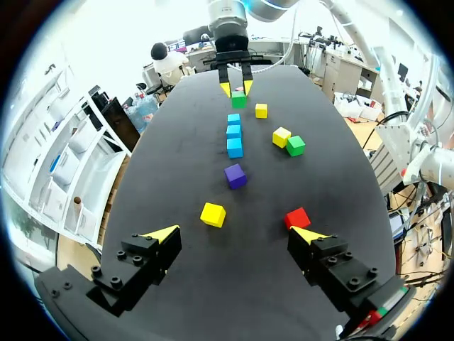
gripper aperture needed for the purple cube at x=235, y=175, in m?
around 0.031 m

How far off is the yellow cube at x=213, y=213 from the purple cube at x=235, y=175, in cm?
around 7.7 cm

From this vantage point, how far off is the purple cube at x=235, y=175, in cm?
around 26.5 cm

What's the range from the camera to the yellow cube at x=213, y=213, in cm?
around 23.1 cm

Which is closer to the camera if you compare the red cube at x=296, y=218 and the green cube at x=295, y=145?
the red cube

